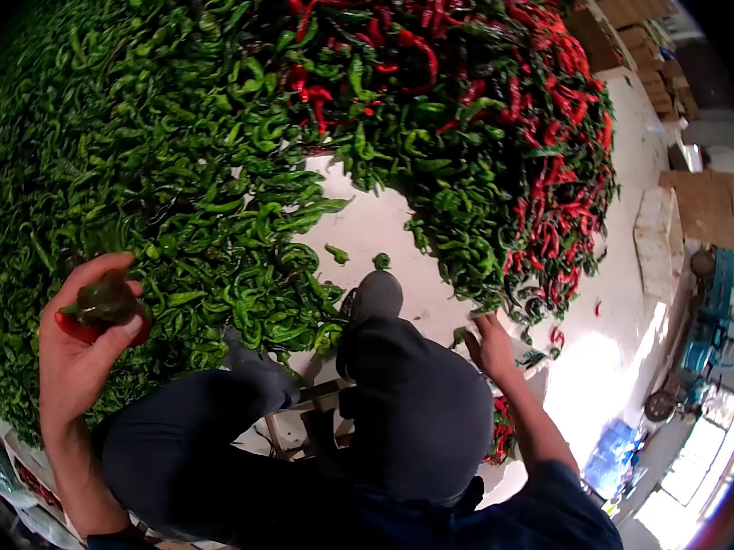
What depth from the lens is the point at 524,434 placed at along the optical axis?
353mm

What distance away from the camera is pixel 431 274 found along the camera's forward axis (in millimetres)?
711

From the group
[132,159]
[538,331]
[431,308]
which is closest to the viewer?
[132,159]

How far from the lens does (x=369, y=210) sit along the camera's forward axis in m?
0.640

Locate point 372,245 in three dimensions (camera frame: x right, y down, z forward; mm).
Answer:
(13, -70, 657)

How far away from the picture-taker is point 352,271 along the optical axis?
0.657 m

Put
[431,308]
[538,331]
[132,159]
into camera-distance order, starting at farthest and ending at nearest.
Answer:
[538,331] > [431,308] > [132,159]

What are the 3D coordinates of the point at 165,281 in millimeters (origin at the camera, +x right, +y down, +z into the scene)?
(-407, 11, 463)

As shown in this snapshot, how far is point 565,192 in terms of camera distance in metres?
0.587

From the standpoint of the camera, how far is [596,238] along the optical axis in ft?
2.757

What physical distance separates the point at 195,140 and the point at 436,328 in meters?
0.752

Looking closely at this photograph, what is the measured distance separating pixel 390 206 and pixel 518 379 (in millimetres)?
461

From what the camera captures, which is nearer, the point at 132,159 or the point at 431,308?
the point at 132,159

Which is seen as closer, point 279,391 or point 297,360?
point 279,391

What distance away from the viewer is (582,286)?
2.838 ft

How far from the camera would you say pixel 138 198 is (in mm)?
389

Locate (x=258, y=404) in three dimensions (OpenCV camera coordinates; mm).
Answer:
(-209, 255, 479)

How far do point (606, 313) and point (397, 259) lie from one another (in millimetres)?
1180

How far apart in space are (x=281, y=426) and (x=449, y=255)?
64.4 centimetres

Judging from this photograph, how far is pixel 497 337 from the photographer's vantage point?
1.441ft

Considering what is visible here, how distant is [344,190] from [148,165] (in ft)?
1.457

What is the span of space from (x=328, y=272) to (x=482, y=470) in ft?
2.848
